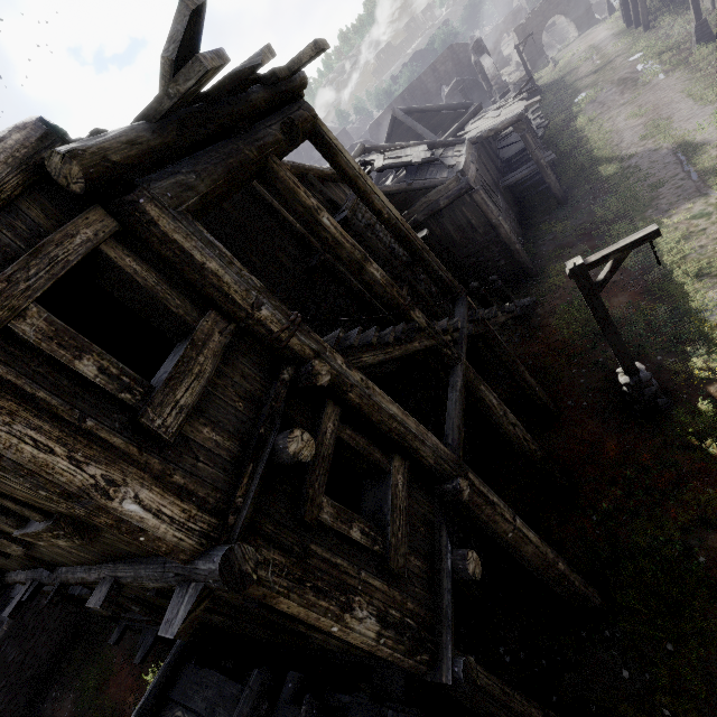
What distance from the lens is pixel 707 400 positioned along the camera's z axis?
27.5ft

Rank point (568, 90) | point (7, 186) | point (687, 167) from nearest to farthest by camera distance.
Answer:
1. point (7, 186)
2. point (687, 167)
3. point (568, 90)

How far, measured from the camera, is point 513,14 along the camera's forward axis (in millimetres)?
64812

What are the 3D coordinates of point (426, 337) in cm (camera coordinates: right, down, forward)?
(121, -37, 639)

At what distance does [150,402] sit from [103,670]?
15.2 m

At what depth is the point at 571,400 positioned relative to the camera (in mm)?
10695

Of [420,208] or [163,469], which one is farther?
[420,208]

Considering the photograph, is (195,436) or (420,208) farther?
(420,208)

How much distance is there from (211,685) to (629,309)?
45.8 feet

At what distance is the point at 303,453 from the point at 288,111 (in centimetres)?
549

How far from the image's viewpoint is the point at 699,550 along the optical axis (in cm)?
676

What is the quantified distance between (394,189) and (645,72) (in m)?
17.9

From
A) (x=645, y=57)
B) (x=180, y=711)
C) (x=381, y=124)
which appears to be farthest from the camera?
(x=381, y=124)

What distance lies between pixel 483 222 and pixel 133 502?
15.8m

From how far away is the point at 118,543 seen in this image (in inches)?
119

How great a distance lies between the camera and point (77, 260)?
2758mm

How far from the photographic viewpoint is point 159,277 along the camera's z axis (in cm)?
326

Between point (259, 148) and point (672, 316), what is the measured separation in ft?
39.0

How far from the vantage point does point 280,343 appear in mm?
3930

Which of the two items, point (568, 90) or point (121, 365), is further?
point (568, 90)

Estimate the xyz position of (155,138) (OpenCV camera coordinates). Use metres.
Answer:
(-1.90, -2.05, 3.34)

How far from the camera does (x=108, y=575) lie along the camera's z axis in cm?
371

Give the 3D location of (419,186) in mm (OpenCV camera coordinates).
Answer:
(2531, -7128, 14859)
